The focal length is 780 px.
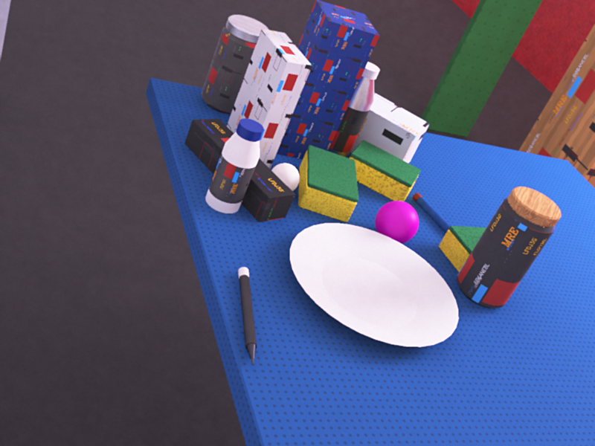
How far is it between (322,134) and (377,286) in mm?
280

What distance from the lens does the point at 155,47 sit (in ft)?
9.42

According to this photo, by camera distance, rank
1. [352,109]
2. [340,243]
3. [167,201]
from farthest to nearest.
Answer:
[167,201] → [352,109] → [340,243]

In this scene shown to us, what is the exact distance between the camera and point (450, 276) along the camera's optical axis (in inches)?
39.98

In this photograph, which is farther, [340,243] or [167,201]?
[167,201]

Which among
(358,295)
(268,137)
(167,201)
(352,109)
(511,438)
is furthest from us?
(167,201)

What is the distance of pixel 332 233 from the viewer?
965 millimetres

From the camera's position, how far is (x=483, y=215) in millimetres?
1200

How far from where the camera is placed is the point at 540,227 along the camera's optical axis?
916 millimetres

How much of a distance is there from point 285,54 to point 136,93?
163.8 cm

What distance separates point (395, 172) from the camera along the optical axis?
3.682ft

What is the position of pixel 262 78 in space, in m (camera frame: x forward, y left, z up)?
(1.020, 0.045, 0.190)

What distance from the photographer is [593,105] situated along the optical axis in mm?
2713

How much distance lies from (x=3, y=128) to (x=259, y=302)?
1503 mm

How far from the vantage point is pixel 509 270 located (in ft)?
3.10

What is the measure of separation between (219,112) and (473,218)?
1.359 ft

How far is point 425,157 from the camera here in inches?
51.14

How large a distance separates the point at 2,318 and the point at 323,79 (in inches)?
34.87

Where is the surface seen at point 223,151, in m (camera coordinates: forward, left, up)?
(0.915, 0.087, 0.085)

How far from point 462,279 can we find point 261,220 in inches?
10.51

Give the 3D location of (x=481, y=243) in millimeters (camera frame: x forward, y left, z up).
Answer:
(964, -228, -25)

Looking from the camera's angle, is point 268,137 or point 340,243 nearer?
point 340,243
